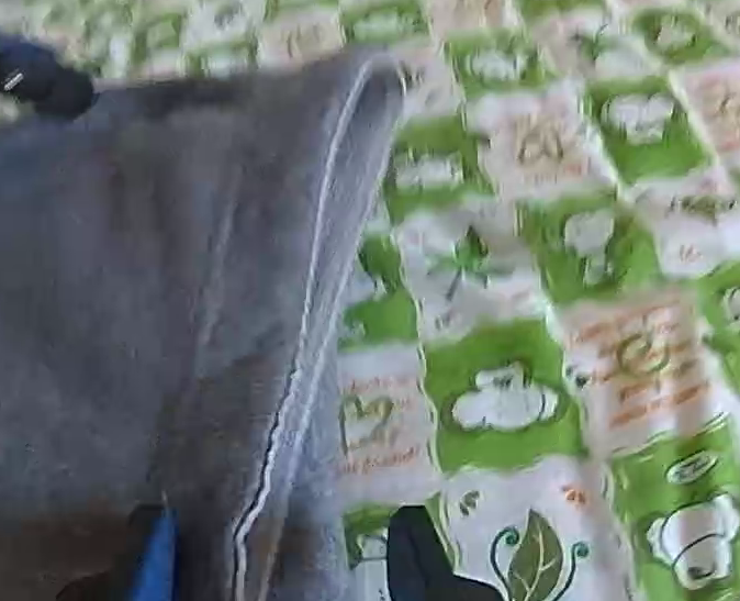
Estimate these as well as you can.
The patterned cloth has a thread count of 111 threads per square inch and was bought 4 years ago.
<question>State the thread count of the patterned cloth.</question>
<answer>The patterned cloth has a thread count of 111 threads per square inch.</answer>
<question>the depth at the grey pants at (22, 347)?</question>
<answer>about 165 millimeters</answer>
<question>Depth reading at pixel (503, 44)?</question>
<answer>about 262 millimeters</answer>
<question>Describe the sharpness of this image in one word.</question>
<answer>Blurry</answer>
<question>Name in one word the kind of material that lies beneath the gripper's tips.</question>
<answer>Fabric</answer>
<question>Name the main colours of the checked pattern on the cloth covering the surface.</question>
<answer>Green and white</answer>
